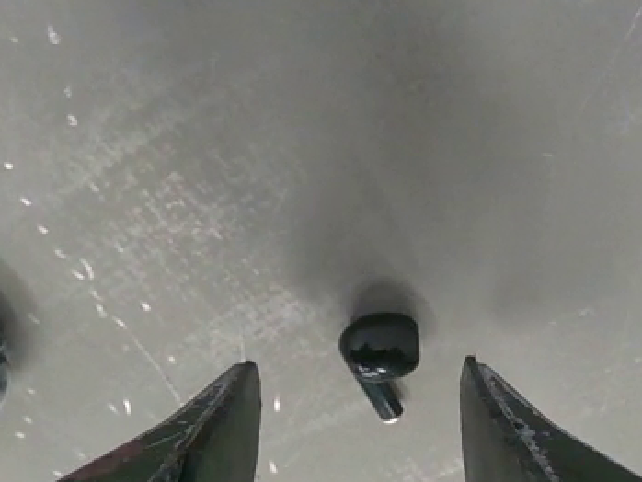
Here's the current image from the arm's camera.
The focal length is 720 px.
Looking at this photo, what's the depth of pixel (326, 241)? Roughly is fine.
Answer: 156 mm
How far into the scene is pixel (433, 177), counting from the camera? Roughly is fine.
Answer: 145 mm
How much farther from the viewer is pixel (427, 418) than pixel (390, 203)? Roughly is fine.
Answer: 26 mm
